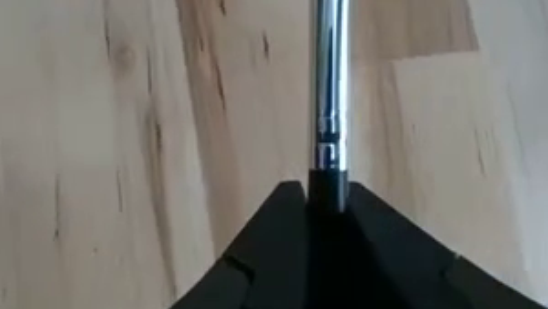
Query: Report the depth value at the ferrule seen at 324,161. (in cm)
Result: 9.2cm
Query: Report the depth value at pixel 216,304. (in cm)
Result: 6.4cm
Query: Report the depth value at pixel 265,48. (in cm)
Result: 15.3cm
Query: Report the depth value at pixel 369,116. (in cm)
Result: 16.1cm
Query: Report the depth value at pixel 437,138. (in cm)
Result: 16.7cm
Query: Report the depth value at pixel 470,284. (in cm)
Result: 7.0cm
